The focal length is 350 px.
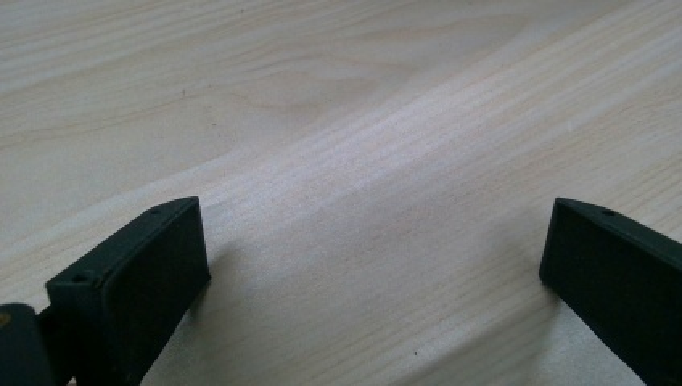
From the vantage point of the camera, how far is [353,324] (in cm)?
9.5

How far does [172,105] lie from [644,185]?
163 millimetres

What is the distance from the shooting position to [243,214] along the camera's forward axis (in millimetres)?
109

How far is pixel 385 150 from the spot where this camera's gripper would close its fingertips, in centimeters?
2.3

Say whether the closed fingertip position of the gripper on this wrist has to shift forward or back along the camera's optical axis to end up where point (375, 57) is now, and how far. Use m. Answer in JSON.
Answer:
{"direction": "forward", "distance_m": 0.023}

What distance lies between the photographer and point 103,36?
0.14 metres

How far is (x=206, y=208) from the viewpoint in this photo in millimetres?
110

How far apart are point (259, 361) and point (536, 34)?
157 mm

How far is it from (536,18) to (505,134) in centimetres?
6.4

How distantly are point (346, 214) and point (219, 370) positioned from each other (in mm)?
55

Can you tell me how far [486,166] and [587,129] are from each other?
4.1 cm

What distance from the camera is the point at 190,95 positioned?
12.9cm

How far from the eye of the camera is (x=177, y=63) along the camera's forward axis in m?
0.14

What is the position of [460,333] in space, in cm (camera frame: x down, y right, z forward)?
(3.8, 3.2, 9.4)

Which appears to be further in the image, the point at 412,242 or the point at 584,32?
the point at 584,32

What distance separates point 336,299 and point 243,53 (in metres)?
0.10

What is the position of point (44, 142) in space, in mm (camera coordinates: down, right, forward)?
(-18, -104, 121)

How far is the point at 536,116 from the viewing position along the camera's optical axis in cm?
12.4

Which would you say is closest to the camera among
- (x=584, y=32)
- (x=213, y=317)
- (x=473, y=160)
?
(x=213, y=317)

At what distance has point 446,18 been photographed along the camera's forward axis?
146 millimetres

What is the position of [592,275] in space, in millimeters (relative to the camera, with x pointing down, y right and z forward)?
(17, 51, 70)

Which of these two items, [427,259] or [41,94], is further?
[41,94]

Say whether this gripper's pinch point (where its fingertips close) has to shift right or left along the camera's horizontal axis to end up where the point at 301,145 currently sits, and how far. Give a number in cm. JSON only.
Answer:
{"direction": "left", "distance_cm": 2.3}

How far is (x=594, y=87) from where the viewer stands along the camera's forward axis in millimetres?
129

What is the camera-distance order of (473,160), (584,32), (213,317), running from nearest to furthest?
(213,317) < (473,160) < (584,32)

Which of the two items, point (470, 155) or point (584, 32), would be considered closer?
point (470, 155)

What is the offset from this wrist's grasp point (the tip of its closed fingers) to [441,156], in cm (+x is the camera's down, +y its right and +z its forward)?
(-2.0, 2.4, 0.4)
